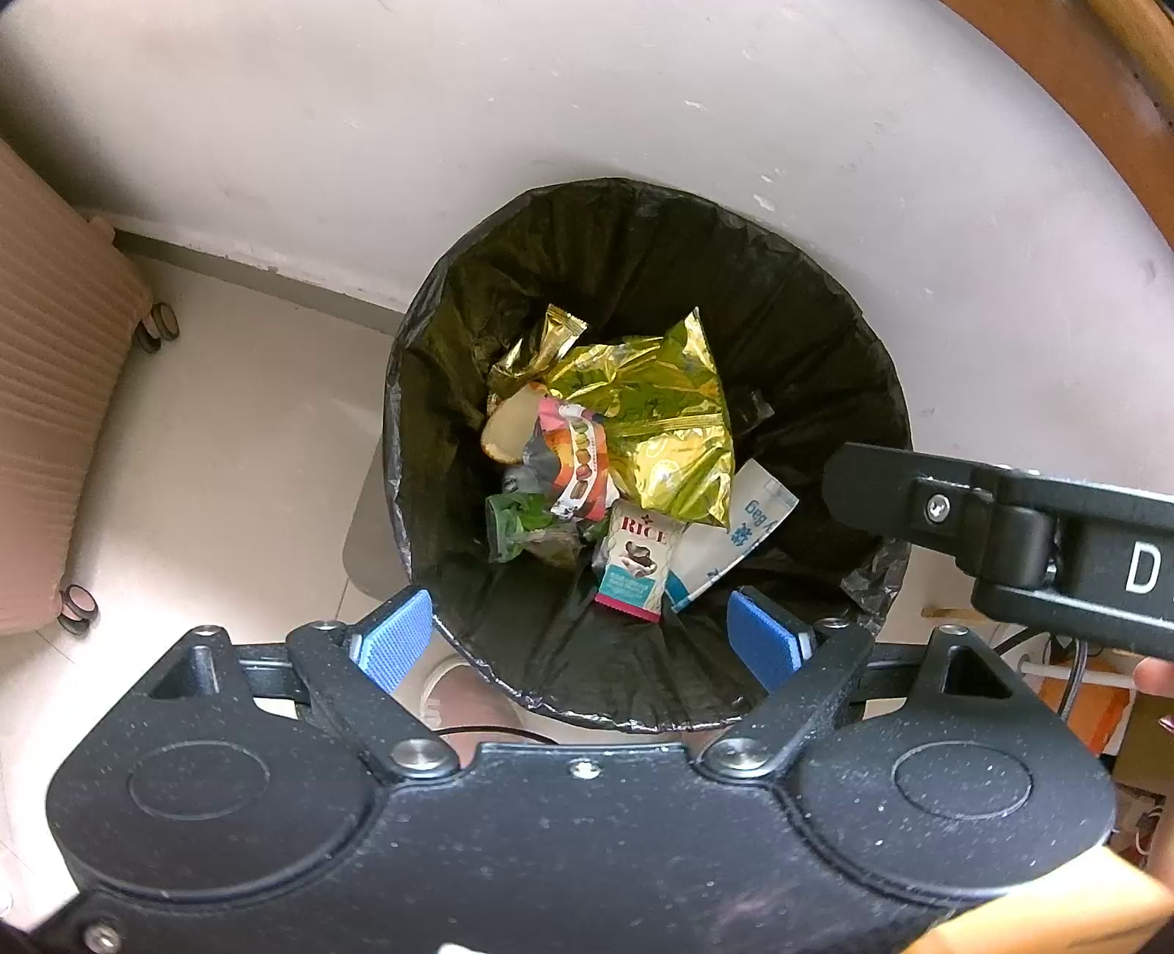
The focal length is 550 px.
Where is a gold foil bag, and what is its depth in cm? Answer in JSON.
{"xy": [658, 395], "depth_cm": 36.5}
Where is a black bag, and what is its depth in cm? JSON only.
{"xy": [621, 253], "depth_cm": 31.5}
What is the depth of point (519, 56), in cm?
20.4
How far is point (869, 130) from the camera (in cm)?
18.2
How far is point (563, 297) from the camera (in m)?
0.354
